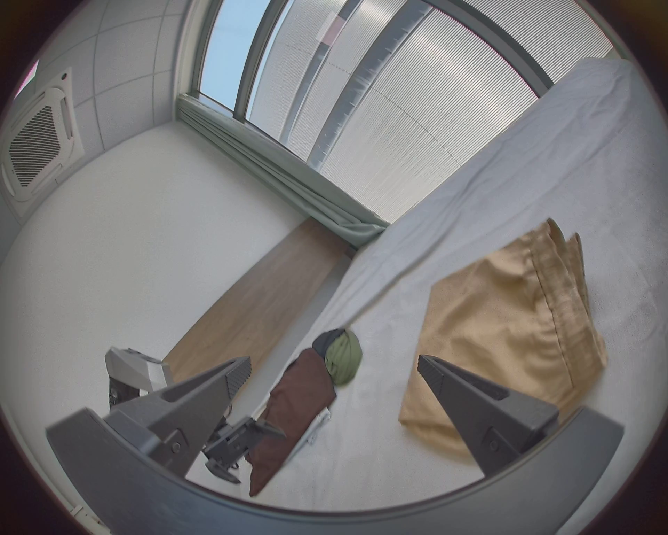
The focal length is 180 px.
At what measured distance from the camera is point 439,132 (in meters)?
0.729

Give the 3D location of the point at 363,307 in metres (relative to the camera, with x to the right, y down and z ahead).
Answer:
(0.097, 0.126, 0.564)

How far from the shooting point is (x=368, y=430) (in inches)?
8.74

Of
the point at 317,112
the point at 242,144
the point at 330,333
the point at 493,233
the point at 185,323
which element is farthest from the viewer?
the point at 242,144

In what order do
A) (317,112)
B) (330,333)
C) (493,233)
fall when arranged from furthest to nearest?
(317,112) → (330,333) → (493,233)

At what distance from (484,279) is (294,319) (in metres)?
0.927

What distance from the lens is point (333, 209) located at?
1.226 meters

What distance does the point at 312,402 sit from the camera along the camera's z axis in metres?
0.364

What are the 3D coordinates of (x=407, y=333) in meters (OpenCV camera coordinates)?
(0.146, 0.128, 0.328)

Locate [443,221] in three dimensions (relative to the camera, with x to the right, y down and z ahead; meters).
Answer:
(0.355, -0.150, 0.518)

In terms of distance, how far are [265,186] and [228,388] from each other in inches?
62.57

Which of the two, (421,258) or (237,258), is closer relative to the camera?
(421,258)

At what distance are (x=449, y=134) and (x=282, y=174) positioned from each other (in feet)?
3.598

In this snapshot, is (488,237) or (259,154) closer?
(488,237)

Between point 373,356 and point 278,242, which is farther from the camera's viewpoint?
point 278,242

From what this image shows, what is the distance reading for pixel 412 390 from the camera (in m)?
0.188

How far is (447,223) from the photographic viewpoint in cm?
48.0

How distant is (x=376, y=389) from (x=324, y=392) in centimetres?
15.5

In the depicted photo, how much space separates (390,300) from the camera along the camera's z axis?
0.477 meters

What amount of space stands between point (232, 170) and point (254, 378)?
1554mm

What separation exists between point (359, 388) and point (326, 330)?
0.393 m

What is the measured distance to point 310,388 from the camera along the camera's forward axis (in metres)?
0.404

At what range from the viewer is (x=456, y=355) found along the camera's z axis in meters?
0.170
